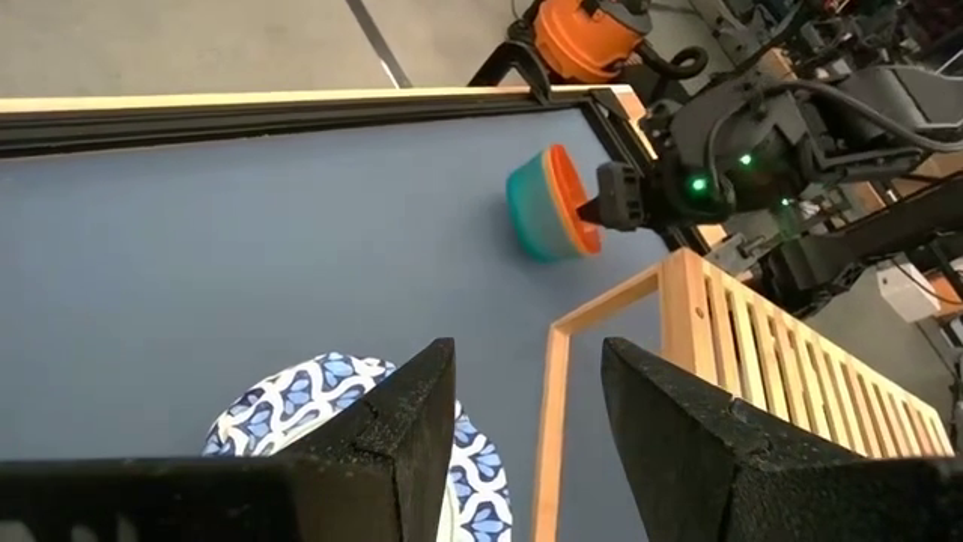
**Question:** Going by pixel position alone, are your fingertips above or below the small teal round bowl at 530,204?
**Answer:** below

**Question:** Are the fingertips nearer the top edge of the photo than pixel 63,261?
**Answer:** no

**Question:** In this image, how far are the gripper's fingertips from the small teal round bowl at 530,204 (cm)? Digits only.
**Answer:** 39.4

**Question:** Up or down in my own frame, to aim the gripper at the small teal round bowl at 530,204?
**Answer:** down

